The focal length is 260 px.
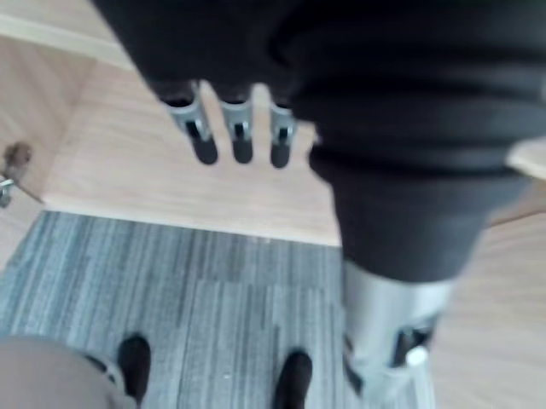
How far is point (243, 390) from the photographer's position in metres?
0.540

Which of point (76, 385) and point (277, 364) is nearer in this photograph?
point (76, 385)

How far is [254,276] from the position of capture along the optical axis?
0.620m

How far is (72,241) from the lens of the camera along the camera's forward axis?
524mm

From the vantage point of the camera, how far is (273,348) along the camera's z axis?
58.4cm

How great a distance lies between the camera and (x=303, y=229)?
64.6 centimetres

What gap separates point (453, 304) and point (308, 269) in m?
0.332

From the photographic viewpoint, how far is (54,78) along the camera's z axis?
43.9 centimetres

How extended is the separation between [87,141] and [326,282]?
2.050 feet

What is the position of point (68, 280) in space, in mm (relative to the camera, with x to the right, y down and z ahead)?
(-412, 139, 503)

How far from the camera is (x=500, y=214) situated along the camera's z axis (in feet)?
1.569

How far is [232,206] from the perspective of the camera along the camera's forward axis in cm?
59.2

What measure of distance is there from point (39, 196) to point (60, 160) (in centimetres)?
7.7

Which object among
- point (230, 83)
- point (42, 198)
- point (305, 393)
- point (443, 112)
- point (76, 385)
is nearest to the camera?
point (443, 112)

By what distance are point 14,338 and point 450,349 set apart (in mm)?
743

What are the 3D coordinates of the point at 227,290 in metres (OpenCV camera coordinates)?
(-0.119, 0.184, 0.591)

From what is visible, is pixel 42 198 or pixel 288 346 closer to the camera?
pixel 42 198

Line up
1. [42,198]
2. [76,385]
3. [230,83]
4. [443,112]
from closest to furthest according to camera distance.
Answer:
[443,112] < [230,83] < [76,385] < [42,198]

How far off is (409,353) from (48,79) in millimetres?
606

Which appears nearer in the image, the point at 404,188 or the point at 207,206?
the point at 404,188

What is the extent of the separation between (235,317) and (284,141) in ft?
1.766

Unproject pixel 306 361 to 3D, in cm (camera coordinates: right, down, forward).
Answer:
(6.2, 34.3, 58.0)

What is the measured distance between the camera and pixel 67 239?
1.717 feet
